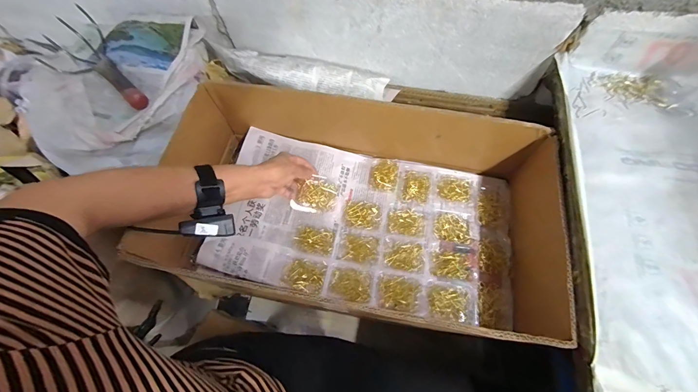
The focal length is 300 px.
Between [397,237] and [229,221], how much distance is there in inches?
11.48

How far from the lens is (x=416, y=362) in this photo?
541 mm

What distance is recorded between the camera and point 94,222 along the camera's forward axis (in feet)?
1.051

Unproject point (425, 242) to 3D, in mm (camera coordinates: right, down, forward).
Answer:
(140, 86, 551)

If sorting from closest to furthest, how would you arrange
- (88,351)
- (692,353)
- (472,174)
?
1. (88,351)
2. (692,353)
3. (472,174)

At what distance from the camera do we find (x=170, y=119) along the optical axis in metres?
0.499

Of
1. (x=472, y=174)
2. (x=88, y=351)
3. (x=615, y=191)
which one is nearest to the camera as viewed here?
(x=88, y=351)

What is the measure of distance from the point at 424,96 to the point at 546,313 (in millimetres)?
441

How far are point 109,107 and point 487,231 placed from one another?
70.8 centimetres

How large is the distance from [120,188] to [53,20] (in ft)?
2.243

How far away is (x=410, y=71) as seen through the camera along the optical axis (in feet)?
1.922

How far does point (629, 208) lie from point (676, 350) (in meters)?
0.168

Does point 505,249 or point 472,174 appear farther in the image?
point 472,174

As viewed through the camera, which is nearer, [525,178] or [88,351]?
[88,351]

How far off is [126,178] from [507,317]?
1.893ft

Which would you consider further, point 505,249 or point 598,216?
point 505,249

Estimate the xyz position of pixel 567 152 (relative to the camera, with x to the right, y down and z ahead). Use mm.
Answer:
(327, -65, 448)

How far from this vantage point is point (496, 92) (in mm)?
598

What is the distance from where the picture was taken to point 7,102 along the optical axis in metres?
0.629

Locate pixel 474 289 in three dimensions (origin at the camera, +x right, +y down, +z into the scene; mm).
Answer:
(215, 159, 513)

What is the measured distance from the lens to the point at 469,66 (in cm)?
56.0

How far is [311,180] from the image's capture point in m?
0.553

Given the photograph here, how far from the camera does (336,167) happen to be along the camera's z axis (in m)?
0.620
